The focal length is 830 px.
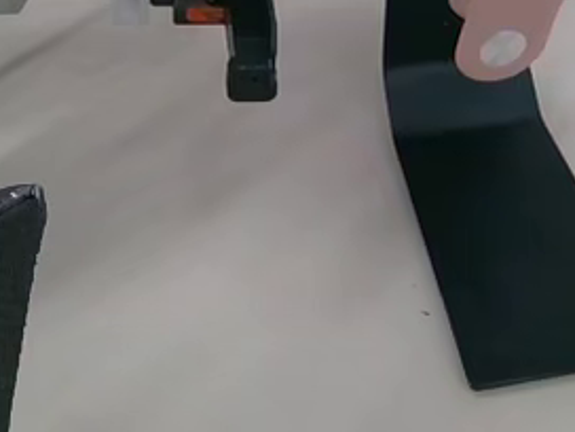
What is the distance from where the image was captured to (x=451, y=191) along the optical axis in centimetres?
26.1

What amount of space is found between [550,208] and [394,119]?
0.057 metres

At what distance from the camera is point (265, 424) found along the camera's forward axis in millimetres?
218

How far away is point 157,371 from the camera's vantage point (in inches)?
8.99

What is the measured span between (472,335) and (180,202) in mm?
98

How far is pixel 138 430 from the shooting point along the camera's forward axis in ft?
0.713

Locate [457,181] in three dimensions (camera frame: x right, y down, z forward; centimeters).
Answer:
(5.3, -1.1, 26.3)

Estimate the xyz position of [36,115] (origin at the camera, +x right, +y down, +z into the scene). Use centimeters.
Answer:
(-9.1, -3.6, 29.7)

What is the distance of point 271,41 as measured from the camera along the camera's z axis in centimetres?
20.4

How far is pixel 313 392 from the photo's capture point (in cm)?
22.3

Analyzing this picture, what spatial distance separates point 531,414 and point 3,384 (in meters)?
0.161

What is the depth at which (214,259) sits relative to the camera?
0.829ft

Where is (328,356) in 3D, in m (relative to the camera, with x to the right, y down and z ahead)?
(0.011, 0.038, 0.230)

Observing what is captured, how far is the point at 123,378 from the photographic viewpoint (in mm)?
228

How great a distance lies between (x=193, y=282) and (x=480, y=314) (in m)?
0.081

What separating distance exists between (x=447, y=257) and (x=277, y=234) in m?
0.051

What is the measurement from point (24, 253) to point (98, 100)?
214 mm

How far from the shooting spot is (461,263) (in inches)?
9.62
